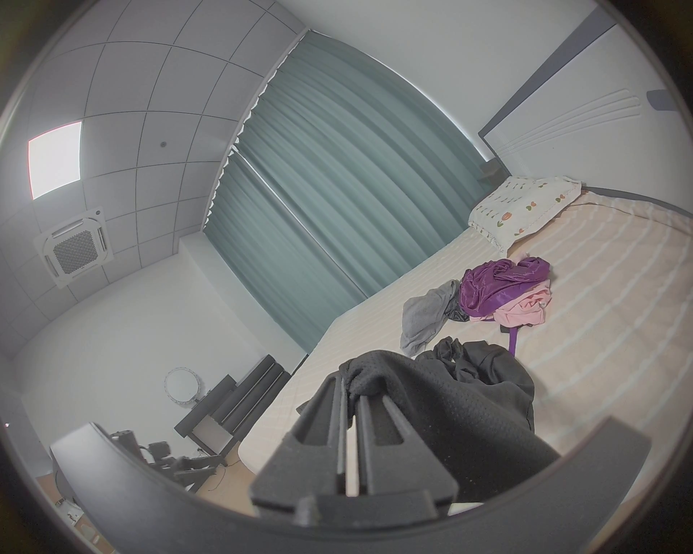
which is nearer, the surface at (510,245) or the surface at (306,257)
The surface at (510,245)
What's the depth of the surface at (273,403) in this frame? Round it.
1.1 m
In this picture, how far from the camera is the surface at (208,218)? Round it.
2.6 m
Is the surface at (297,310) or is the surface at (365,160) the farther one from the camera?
The surface at (297,310)
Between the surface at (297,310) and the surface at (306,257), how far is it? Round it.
0.8 m
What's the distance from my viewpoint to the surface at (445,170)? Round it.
1.3 m
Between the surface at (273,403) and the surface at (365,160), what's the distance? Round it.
2.0 m
